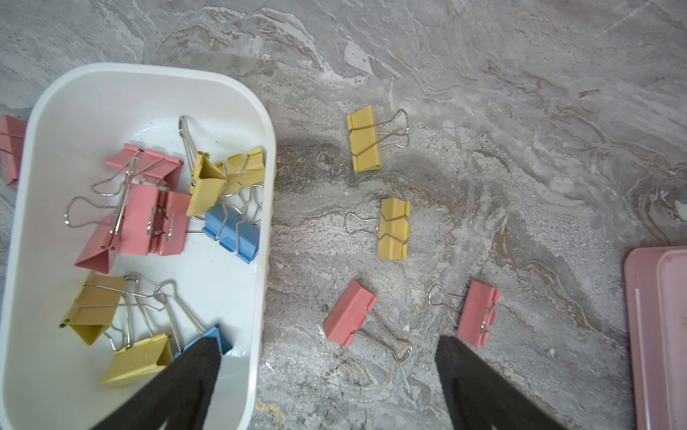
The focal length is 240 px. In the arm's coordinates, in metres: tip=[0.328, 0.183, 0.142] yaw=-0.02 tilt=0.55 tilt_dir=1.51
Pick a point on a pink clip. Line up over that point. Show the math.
Pink clip: at (161, 166)
Going straight down, the gripper lands at: (327, 283)
Error right in the image ≈ -0.145 m
Error up in the image ≈ 0.095 m
Image right, in the arm's axes = (cos(yaw), sin(yaw)) = (cos(-0.02), sin(-0.02)) = (1.000, -0.020)
Image up, in the arm's axes = (-sin(yaw), cos(yaw)) = (0.020, 1.000)
Move = error right · image right + error up · image up = -0.145 · (1.000, -0.020) + 0.095 · (0.020, 1.000) = (-0.143, 0.098) m
Goal = tip + move = (0.328, 0.183) + (-0.143, 0.098) = (0.185, 0.281) m
Length of the move = √((-0.143)² + 0.098²) = 0.173 m
Lined up before moving (within 0.02 m)? 0.173 ≥ 0.02, so no
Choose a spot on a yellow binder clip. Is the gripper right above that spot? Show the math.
Yellow binder clip: at (363, 136)
Going straight down, the gripper lands at: (327, 283)
Error right in the image ≈ 0.030 m
Error up in the image ≈ 0.126 m
Image right, in the arm's axes = (cos(yaw), sin(yaw)) = (cos(-0.02), sin(-0.02)) = (1.000, -0.020)
Image up, in the arm's axes = (-sin(yaw), cos(yaw)) = (0.020, 1.000)
Move = error right · image right + error up · image up = 0.030 · (1.000, -0.020) + 0.126 · (0.020, 1.000) = (0.033, 0.125) m
Goal = tip + move = (0.328, 0.183) + (0.033, 0.125) = (0.361, 0.308) m
Length of the move = √(0.033² + 0.125²) = 0.129 m
Lined up (within 0.02 m)? 0.129 ≥ 0.02, so no
